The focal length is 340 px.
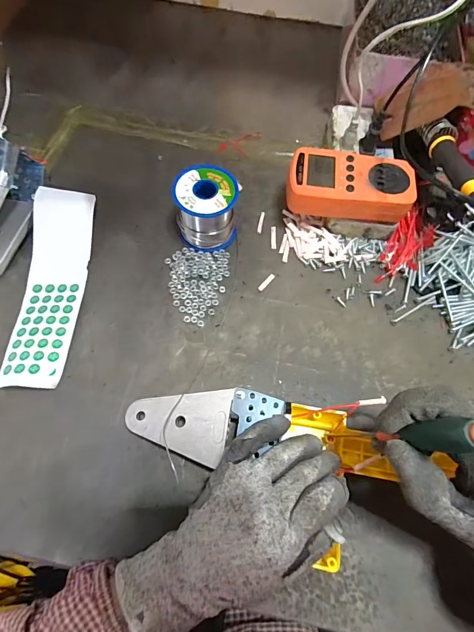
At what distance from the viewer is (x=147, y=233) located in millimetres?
391

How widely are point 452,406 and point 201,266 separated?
0.883 feet

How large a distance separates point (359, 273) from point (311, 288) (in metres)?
0.059

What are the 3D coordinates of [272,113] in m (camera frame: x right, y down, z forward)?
(0.050, -0.287, 0.485)

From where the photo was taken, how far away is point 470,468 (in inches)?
6.91

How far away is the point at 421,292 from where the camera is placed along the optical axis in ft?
1.221

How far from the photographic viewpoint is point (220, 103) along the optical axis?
1.626ft

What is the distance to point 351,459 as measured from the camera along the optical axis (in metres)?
0.290

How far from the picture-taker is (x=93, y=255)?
0.372m

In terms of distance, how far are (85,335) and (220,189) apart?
0.198 m

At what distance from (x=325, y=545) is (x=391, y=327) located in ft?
0.716

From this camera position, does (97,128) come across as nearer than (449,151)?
No

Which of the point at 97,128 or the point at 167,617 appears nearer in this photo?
the point at 167,617

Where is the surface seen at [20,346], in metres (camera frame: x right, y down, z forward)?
(-0.205, 0.029, 0.323)

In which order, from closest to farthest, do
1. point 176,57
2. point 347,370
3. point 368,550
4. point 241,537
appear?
point 241,537 → point 368,550 → point 347,370 → point 176,57

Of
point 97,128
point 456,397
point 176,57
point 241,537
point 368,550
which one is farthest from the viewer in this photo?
point 176,57

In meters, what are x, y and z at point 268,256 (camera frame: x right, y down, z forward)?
(0.036, -0.067, 0.385)

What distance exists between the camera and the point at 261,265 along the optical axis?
381mm

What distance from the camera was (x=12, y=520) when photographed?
10.89 inches

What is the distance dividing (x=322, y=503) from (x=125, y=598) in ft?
0.484

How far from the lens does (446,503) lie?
7.05 inches

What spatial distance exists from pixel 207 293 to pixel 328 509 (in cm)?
22.8
